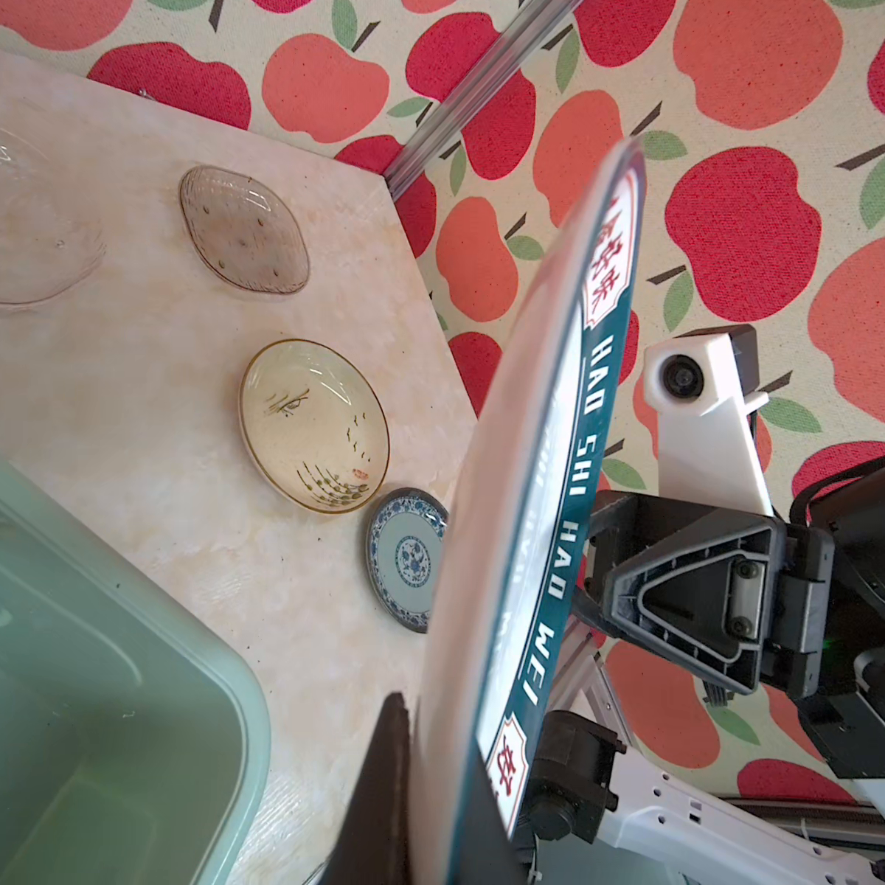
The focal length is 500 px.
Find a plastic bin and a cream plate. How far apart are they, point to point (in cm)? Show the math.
Plastic bin: pixel (40, 732), depth ≈ 30.7 cm
Cream plate: pixel (310, 410), depth ≈ 54.0 cm
Gap in the image plane ≈ 22.9 cm
Depth gap = 54.0 − 30.7 = 23.3 cm
Total distance = √(gap in the image plane² + depth gap²) = √(22.9² + 23.3²) = 32.7 cm
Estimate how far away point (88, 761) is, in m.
0.312
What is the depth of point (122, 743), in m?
0.284
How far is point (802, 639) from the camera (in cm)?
19.3
